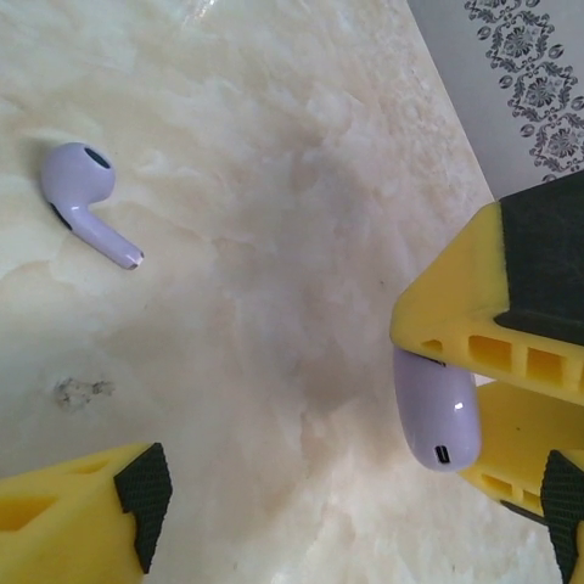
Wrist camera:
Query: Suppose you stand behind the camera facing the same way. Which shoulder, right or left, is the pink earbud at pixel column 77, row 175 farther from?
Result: right
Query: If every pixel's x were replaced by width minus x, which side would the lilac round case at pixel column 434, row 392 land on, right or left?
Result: left
